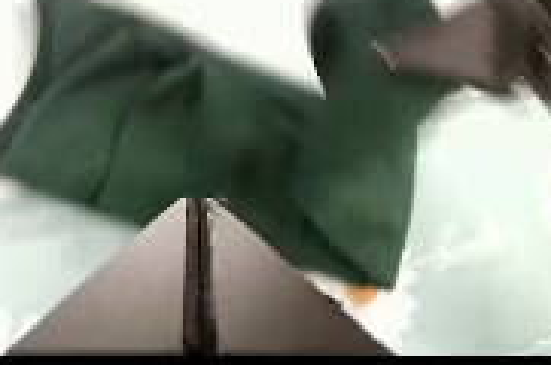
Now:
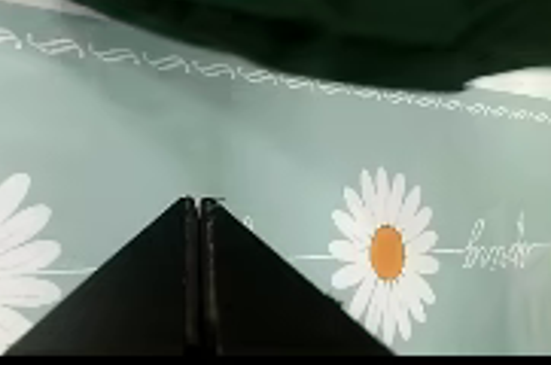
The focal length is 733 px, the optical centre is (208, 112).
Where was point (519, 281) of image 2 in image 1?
[496, 276]
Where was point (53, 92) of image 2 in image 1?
[43, 271]
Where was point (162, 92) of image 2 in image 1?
[130, 238]
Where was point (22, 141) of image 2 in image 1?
[28, 317]
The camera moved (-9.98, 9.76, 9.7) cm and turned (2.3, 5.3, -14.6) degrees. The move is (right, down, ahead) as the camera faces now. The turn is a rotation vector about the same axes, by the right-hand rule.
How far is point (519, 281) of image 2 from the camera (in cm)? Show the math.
Match in image 1: (496, 276)
Lens distortion: small
Corrected for the turn = (496, 276) rotated by (-2.3, -5.3, 14.6) degrees = (371, 360)
Shift in x = 371 - 519 = -148 px
Pixels from centre = 371 - 208 = 163 px
Depth = (focal length * move right - pixels from centre * move ahead) / shift = (733 * (-9.98) - 163 * 9.7) / (-148) = (-7315.34 - 1581.1) / (-148) = -8896.44 / (-148) = 60.1 cm
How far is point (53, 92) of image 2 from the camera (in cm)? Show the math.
Match in image 1: (43, 271)
Lens distortion: small
Corrected for the turn = (43, 271) rotated by (-2.3, -5.3, 14.6) degrees = (-71, 249)
Shift in y = 249 - 92 = 157 px
Pixels from centre = 249 - 112 = 137 px
Depth = (focal length * move down - pixels from centre * move ahead) / shift = (733 * 9.76 - 137 * 9.7) / 157 = (7154.08 - 1328.9) / 157 = 5825.18 / 157 = 37.1 cm
